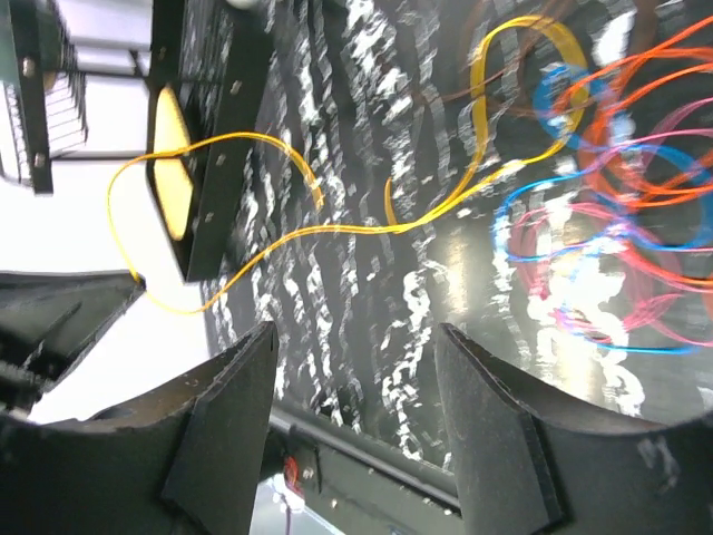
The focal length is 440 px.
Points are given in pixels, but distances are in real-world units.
distance between the spot at (135, 324) and the spot at (148, 370): 9.4 centimetres.
depth to the spot at (167, 482): 6.2 centimetres.
measured depth of the spot at (182, 136): 62.4 centimetres.
sensor-to-spot at (121, 194) distance: 78.9 centimetres.
the spot at (48, 98) range from camera: 41.3 centimetres.
the spot at (135, 324) distance to camera: 81.1 centimetres.
true distance the spot at (167, 482) to the spot at (48, 98): 48.6 centimetres.
3D dist the spot at (121, 194) to the spot at (182, 136): 24.8 centimetres.
